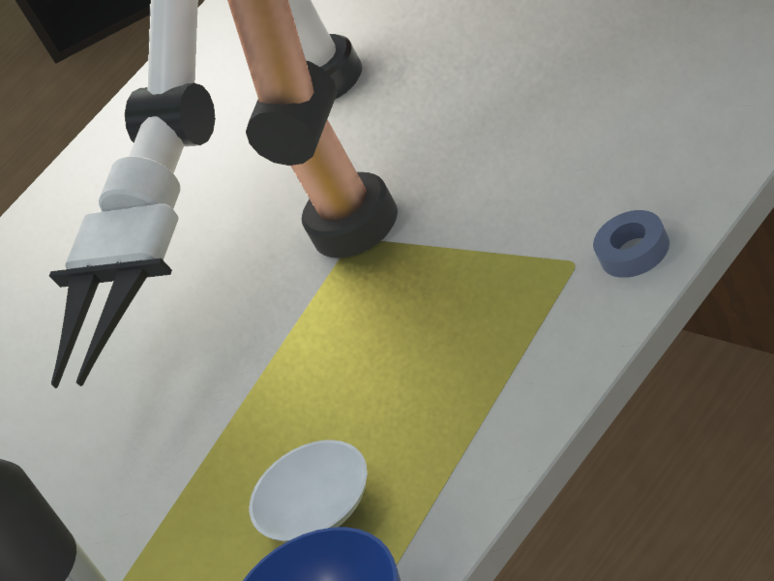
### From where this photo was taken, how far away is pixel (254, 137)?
2.1 metres.

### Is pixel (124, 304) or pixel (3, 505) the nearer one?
Pixel (3, 505).

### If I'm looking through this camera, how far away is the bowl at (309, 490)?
2.0 metres.

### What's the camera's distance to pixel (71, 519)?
2.1 metres.

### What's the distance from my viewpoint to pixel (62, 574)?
1.8 metres.

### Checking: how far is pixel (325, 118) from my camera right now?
2.1 metres.

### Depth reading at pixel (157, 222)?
2.1 metres.

